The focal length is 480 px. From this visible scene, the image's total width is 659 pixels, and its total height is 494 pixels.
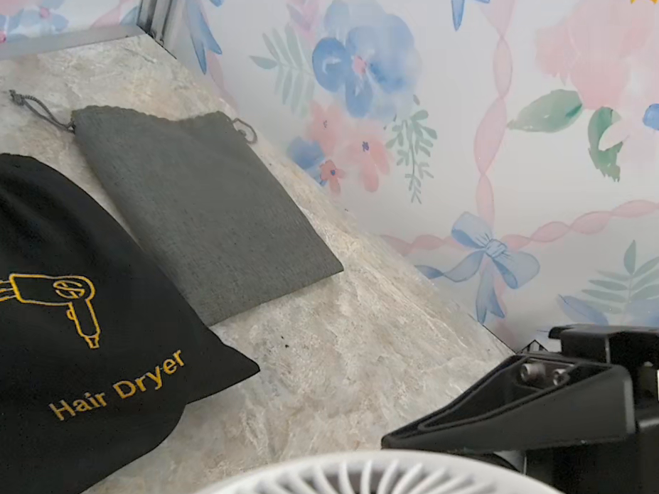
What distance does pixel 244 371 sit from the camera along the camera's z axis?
0.404m

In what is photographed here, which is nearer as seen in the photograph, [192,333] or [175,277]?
[192,333]

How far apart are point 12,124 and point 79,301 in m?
0.257

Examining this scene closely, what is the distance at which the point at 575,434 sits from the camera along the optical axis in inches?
4.53

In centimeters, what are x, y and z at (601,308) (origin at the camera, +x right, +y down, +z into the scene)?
(40.6, 8.6, 65.9)

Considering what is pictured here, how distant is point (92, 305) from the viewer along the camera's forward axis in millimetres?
342

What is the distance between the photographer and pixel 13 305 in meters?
0.313

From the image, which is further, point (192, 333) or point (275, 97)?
point (275, 97)

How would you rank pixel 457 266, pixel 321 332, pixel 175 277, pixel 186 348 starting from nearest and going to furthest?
pixel 186 348 → pixel 175 277 → pixel 321 332 → pixel 457 266

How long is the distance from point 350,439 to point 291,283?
17.0 cm

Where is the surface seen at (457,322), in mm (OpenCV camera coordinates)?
(185, 103, 661)

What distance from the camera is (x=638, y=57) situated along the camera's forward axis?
0.525 metres

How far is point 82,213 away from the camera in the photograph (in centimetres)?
36.8

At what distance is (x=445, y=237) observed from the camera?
0.730 metres

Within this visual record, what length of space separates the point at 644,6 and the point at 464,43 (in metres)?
0.196

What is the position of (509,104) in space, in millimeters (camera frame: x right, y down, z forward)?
(231, -165, 612)

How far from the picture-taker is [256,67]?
2.475 ft

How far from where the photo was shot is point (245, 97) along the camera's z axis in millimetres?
784

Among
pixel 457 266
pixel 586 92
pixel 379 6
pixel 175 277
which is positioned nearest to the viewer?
pixel 175 277

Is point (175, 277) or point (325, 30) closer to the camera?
point (175, 277)

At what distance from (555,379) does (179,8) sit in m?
0.766

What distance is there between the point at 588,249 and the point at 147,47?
25.31 inches

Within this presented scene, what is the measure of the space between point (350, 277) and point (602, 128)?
35.4cm
